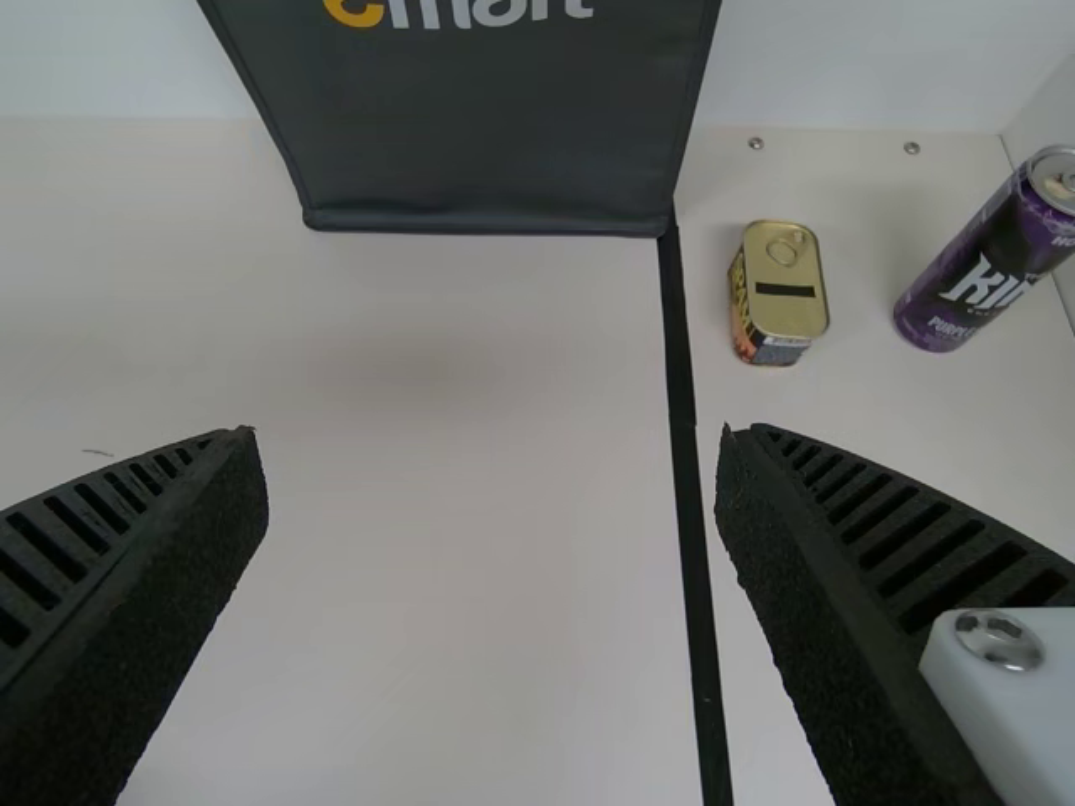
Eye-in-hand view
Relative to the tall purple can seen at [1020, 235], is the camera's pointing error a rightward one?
No
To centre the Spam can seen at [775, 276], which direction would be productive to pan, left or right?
Right
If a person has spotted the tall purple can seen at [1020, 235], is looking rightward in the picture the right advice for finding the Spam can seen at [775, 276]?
No
